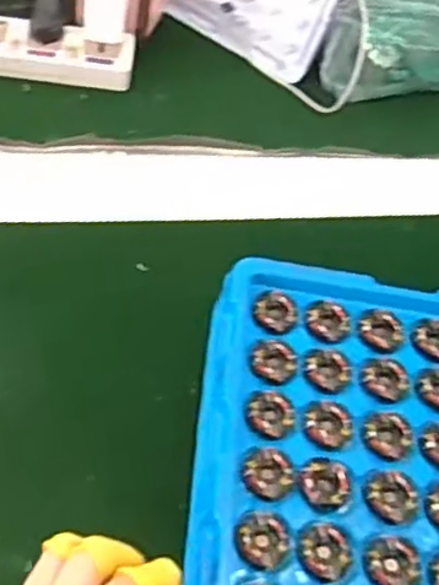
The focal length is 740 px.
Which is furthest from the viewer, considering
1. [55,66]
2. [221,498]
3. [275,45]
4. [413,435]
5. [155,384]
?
[275,45]

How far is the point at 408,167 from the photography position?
0.678m

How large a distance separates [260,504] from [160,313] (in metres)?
0.186

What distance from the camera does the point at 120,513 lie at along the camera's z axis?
19.85 inches

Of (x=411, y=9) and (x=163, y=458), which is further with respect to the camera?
(x=411, y=9)

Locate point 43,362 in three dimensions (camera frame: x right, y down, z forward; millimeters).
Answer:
(-135, 53, 559)

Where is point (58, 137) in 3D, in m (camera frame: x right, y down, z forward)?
(-0.150, -0.144, 0.669)

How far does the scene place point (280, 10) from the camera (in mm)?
736

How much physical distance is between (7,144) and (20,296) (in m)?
0.160

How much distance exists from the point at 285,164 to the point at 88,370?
0.269 meters

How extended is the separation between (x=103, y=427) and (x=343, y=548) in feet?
0.604

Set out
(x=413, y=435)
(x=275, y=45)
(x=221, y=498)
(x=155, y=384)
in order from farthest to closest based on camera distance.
(x=275, y=45) > (x=155, y=384) > (x=413, y=435) > (x=221, y=498)

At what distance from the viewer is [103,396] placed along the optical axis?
1.823ft

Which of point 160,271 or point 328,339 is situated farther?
point 160,271

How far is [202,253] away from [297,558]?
0.262 m

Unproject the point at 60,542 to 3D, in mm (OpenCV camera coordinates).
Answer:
(-82, 128, 382)

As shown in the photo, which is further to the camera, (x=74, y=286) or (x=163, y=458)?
(x=74, y=286)

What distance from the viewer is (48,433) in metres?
0.533

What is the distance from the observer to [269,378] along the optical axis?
20.14 inches

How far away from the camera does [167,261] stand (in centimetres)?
61.9

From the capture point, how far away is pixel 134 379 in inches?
22.23

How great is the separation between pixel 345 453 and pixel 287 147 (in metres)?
0.318

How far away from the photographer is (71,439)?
534 mm
